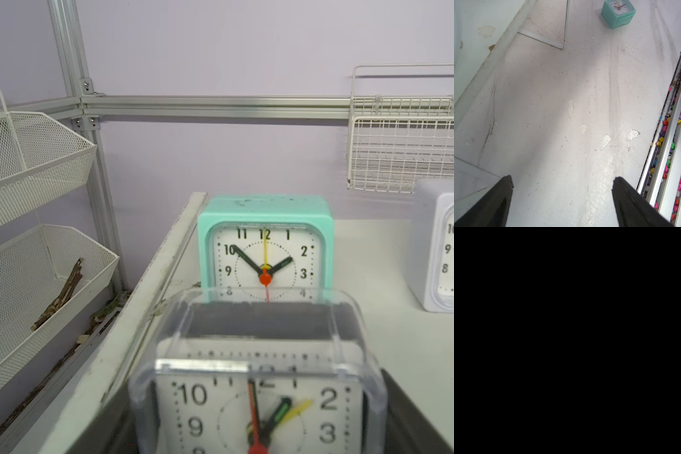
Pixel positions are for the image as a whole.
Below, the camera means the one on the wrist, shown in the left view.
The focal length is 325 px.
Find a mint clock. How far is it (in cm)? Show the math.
Pixel: (264, 215)
Edge pixels: (198, 241), (333, 241)
Size in the image = 333 - 198 = 135 px
Physical size ~ 5.8 cm
Depth = focal length * physical size / size in the image = 325 * 5.8 / 135 = 14.0 cm
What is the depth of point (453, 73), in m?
0.456
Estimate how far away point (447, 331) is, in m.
0.160
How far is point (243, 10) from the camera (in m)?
0.499
